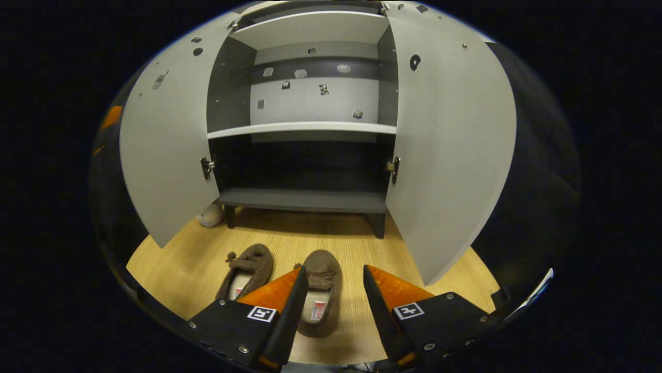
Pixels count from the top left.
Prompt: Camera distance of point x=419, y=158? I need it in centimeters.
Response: Approximately 25.1 cm.

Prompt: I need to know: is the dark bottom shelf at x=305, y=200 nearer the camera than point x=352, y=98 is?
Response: Yep.

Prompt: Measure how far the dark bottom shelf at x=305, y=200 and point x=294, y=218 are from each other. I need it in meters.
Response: About 0.155 m apart.

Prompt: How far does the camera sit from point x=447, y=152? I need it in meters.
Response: Around 0.173 m.

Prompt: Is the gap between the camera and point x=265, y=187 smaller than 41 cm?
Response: Nope.

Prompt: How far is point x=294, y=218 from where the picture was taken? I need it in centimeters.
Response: Roughly 57.5 cm.

